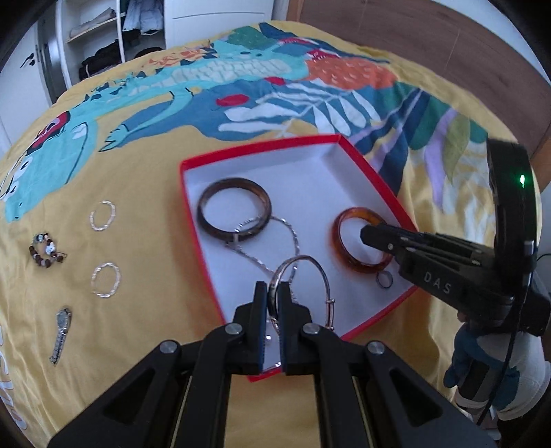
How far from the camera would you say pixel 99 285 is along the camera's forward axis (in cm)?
15.8

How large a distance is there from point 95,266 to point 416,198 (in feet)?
1.349

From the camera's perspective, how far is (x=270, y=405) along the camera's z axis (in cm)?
12.6

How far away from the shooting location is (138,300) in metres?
0.158

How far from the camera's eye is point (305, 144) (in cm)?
24.2

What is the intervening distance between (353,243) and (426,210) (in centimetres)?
13.6

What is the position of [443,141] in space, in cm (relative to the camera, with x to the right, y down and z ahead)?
(33.1, -17.8, 28.2)

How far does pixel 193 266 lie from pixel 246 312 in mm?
106

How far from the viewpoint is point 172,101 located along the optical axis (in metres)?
0.322

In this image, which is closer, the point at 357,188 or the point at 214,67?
the point at 357,188

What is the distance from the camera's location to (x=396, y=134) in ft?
1.013

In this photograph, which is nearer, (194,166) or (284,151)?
(194,166)

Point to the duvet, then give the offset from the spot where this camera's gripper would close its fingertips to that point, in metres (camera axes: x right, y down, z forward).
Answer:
(145, 327), offset (-0.111, 0.048, 0.016)

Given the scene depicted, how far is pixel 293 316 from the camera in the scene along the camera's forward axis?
0.281ft

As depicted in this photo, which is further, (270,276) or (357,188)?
(357,188)

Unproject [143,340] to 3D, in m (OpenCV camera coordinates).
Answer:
(-0.112, 0.094, 0.140)

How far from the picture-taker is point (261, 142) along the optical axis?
0.217 m

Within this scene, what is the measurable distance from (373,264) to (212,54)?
0.799 meters
